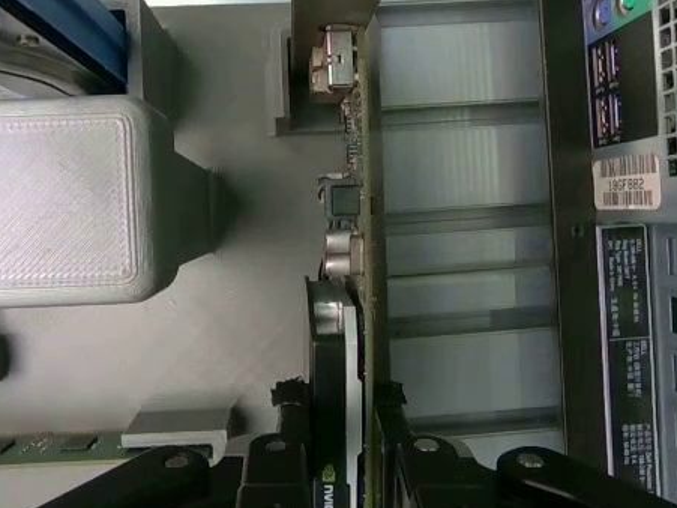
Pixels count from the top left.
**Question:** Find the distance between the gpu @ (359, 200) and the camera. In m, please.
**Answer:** That's 0.154 metres.

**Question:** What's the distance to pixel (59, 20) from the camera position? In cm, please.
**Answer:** 12.6 centimetres from the camera.

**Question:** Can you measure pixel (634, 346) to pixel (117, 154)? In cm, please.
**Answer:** My estimate is 20.3 centimetres.

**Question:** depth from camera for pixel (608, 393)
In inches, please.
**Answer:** About 8.7 inches.

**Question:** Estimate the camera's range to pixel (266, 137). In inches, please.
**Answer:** Close to 8.5 inches.

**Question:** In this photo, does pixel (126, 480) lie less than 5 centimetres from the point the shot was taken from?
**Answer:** no

